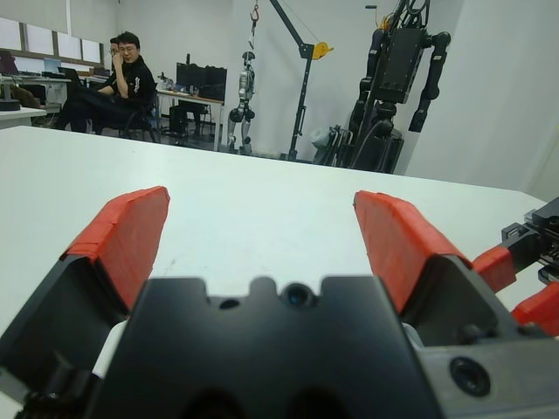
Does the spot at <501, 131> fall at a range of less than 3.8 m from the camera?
yes
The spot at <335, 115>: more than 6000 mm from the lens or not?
no
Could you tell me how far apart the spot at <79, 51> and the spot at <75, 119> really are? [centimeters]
229.8 cm
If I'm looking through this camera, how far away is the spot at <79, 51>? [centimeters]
356.5 cm
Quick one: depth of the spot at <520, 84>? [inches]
83.2 in
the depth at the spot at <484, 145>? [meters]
2.323 m
